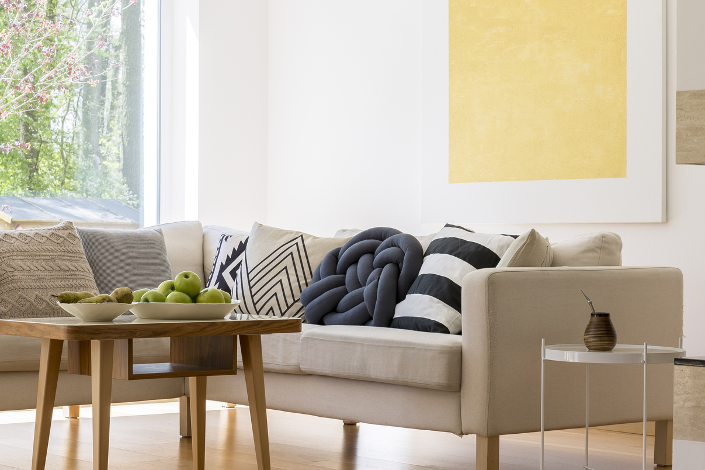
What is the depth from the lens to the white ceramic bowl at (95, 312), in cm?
352.5
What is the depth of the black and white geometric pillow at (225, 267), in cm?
544.5
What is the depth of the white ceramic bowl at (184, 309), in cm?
351.6
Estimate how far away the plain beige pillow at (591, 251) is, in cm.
442.2
